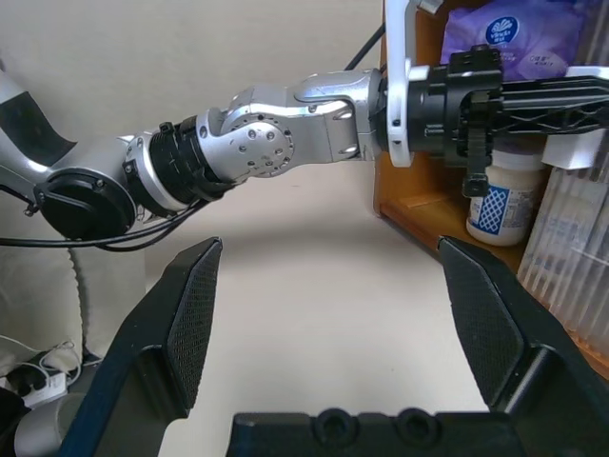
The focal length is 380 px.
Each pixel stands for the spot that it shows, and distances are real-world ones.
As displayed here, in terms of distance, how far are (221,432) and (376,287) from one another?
188 mm

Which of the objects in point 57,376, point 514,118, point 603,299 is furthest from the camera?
point 57,376

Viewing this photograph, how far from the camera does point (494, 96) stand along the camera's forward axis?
195 mm

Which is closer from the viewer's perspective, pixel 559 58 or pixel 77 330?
pixel 559 58

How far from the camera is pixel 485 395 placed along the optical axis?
78 mm

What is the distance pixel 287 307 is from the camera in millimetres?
346

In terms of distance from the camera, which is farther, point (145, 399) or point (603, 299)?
point (603, 299)

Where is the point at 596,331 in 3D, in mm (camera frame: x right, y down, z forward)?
(208, 73, 258)

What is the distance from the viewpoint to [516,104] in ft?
0.63

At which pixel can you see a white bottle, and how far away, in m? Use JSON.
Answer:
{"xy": [500, 194], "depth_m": 0.350}

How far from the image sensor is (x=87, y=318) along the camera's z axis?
3.980 feet

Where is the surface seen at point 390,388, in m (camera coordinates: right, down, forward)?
(0.064, 0.113, 0.262)

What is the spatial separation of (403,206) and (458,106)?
0.26 meters

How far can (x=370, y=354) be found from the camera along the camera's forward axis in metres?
0.29

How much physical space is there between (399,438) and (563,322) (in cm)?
28.9

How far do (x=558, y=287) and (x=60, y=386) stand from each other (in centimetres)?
128.2

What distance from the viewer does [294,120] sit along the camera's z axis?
9.18 inches

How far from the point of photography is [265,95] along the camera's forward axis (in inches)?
9.44
